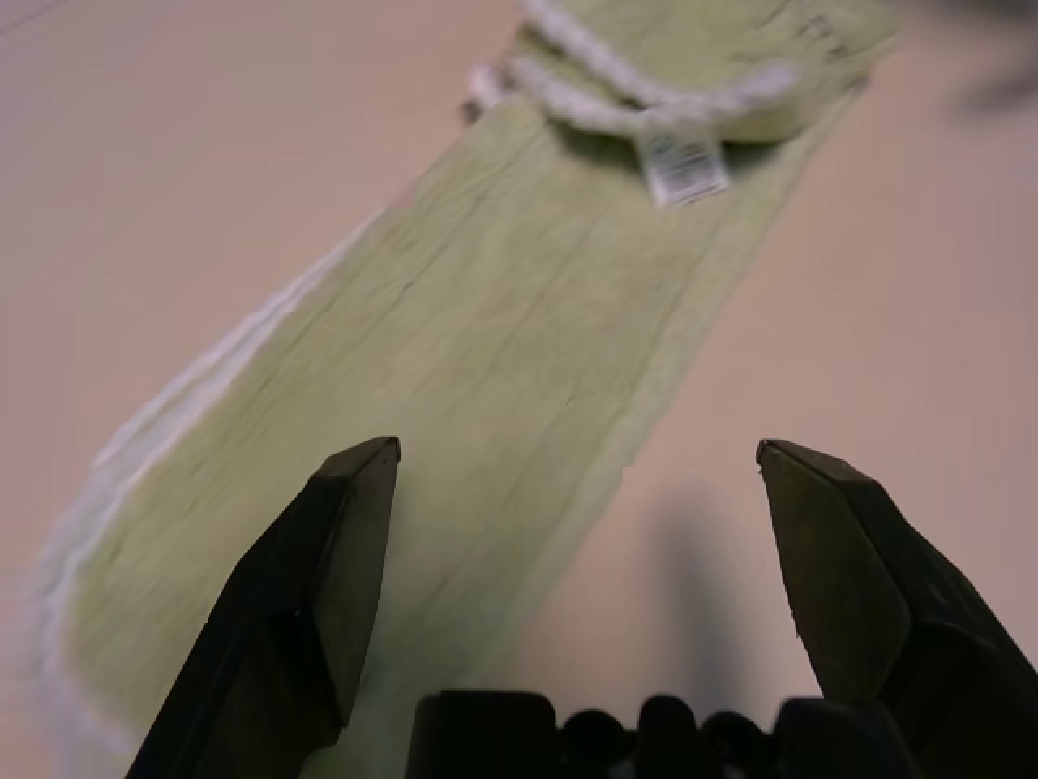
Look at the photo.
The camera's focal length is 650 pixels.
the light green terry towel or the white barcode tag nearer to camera It's the light green terry towel.
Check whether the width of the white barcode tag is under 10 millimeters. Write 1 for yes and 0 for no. 0
